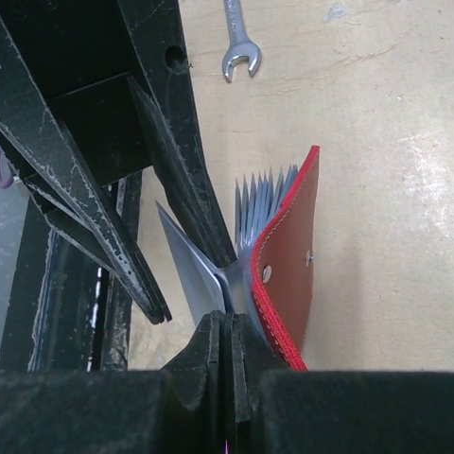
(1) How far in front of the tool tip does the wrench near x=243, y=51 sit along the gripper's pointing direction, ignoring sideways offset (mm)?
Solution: 271 millimetres
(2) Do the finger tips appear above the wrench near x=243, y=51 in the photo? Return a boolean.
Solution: False
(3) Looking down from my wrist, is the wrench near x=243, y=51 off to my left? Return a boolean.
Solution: False
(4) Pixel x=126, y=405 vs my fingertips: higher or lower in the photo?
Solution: Lower
